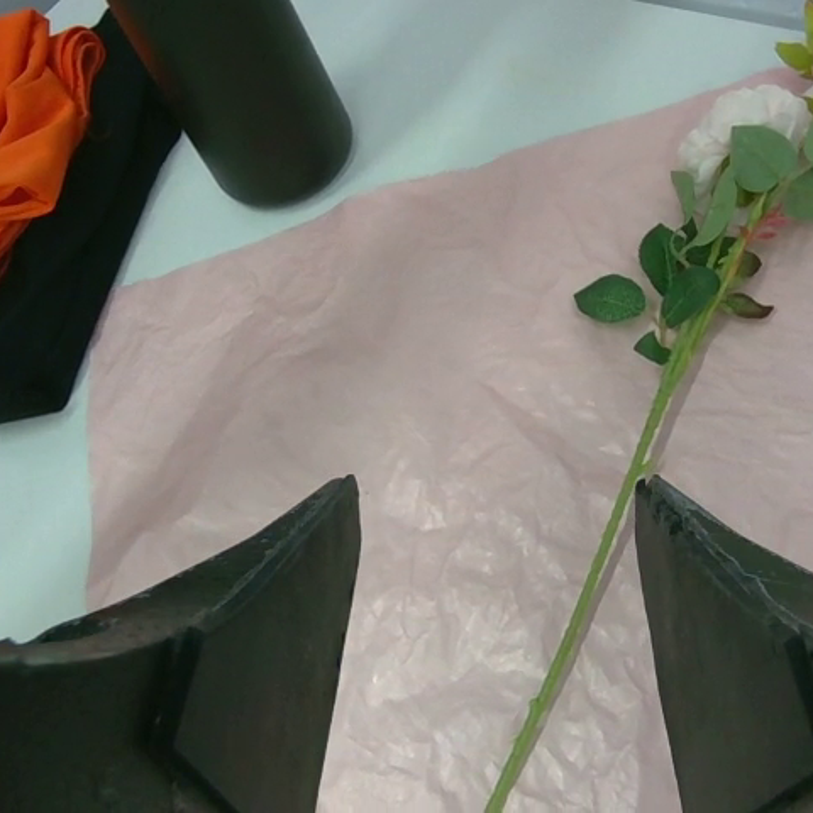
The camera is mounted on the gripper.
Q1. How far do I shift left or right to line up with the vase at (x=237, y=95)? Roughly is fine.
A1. 15 cm left

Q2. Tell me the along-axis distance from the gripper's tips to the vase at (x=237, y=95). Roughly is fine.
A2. 32 cm

